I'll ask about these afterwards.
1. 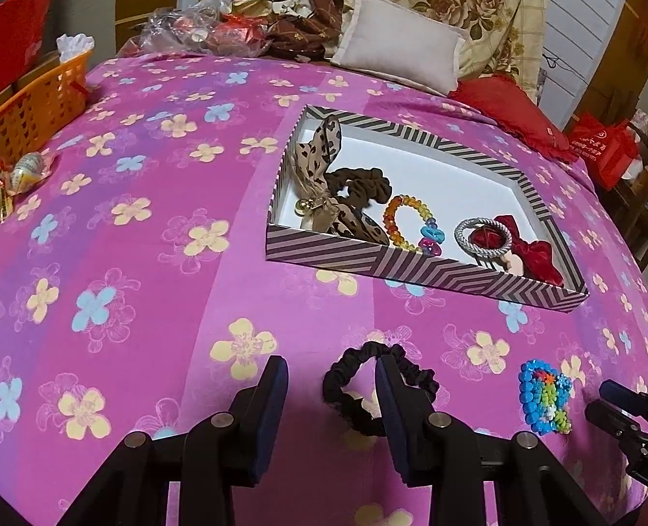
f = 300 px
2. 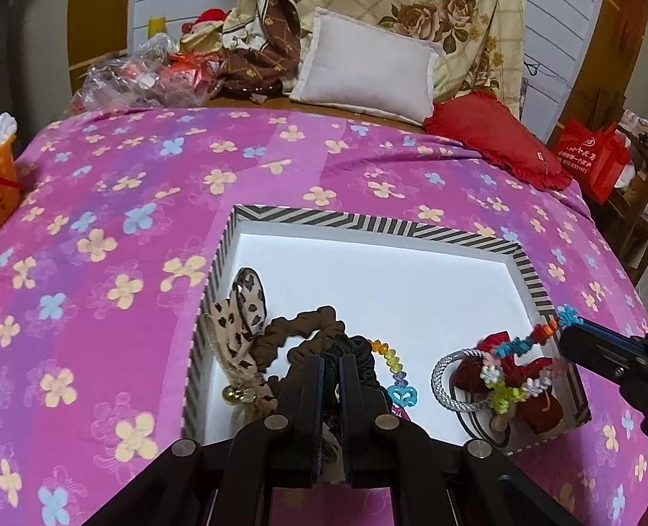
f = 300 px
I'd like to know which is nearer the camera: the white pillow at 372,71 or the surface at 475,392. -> the surface at 475,392
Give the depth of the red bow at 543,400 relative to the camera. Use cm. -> 17.4 cm
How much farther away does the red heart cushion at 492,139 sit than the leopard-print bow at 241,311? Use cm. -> 42.3 cm
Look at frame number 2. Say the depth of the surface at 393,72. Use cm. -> 70.7 cm
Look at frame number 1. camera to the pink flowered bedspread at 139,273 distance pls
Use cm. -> 19.2 cm
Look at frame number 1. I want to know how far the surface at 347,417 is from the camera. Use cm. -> 15.7 cm
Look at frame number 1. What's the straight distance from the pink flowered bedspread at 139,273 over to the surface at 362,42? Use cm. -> 91.6 cm
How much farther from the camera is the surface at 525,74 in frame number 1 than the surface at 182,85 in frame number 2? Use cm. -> 11.9 cm
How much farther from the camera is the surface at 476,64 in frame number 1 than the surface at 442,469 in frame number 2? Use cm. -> 73.3 cm
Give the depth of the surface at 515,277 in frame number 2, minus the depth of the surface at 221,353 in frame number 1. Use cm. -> 13.7 cm
